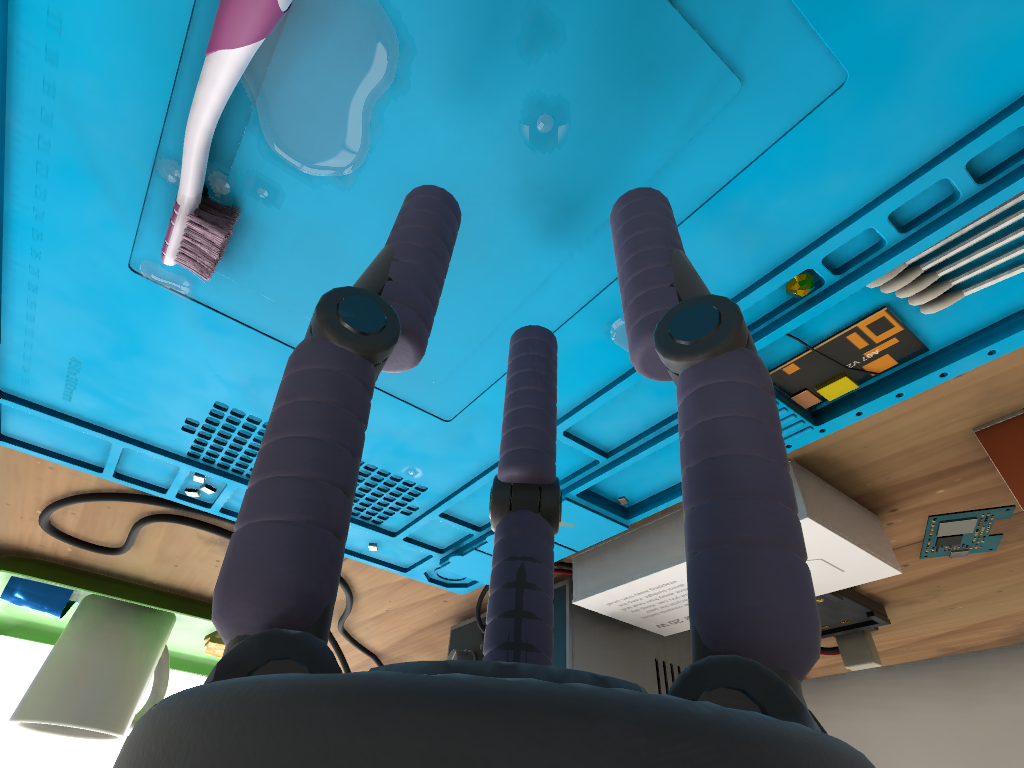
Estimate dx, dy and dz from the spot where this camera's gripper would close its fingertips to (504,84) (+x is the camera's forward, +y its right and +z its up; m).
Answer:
(0.010, -0.007, 0.055)

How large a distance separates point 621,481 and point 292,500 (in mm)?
231

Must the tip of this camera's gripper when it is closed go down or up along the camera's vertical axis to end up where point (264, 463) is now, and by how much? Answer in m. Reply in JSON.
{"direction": "down", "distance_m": 0.033}

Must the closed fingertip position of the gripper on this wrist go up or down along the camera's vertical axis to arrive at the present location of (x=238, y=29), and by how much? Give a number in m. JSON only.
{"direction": "up", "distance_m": 0.057}

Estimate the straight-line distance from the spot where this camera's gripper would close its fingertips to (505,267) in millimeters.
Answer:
56

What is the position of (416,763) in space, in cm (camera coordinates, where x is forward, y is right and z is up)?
(3.3, -0.6, -2.3)

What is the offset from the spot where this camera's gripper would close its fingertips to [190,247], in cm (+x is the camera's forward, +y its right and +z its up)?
(4.1, -10.7, 2.1)

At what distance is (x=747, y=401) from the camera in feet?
0.239

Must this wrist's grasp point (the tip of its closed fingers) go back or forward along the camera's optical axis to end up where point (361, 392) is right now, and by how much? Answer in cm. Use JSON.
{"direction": "back", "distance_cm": 4.7}

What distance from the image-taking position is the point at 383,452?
0.888 ft

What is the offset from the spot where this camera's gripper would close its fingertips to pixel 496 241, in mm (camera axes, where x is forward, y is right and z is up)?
(46, -10, 24)

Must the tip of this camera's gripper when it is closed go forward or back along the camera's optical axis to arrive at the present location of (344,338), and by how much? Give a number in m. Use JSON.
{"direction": "back", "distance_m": 0.046}

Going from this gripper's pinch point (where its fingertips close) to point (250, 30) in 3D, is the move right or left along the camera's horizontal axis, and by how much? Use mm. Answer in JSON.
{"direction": "left", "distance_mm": 64}

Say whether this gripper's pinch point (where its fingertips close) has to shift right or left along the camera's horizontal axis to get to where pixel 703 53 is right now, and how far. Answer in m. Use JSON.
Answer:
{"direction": "right", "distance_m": 0.041}

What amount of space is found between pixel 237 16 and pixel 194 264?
8.1 cm

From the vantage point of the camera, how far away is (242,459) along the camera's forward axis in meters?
0.285

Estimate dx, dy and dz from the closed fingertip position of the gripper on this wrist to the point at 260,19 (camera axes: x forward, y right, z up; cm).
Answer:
(-0.9, -6.1, 5.8)

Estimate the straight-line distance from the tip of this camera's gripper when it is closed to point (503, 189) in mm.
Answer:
49

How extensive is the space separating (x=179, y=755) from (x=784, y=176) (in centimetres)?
17.4

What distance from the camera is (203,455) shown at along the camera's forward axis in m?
0.283
